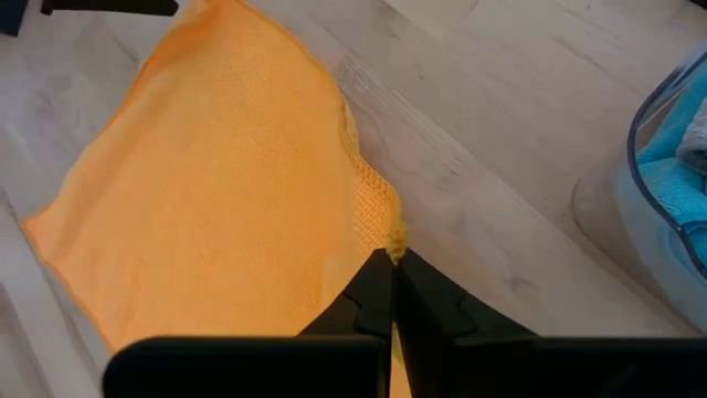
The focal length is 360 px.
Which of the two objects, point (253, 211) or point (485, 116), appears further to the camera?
point (253, 211)

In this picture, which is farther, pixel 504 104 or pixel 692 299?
pixel 504 104

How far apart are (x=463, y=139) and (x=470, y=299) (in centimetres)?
19.3

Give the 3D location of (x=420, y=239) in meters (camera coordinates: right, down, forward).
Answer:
(0.045, 0.025, 0.242)

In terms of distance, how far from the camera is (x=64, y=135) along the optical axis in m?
0.354

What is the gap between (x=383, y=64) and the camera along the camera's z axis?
0.897 ft

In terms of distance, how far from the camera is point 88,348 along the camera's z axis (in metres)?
0.300

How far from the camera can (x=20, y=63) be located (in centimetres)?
39.2

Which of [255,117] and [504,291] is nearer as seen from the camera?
[504,291]

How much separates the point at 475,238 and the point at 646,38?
0.167m

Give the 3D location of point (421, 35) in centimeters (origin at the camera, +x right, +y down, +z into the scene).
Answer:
(5.1, -12.5, 26.9)

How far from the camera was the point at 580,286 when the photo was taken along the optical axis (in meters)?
0.212

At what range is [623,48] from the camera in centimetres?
22.9

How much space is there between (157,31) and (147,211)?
0.587 feet

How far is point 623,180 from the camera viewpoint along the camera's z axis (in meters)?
0.186

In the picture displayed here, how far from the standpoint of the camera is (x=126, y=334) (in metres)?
0.288

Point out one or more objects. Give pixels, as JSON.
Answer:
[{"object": "clear tub", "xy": [663, 181]}]

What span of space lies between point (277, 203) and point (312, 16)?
0.162m
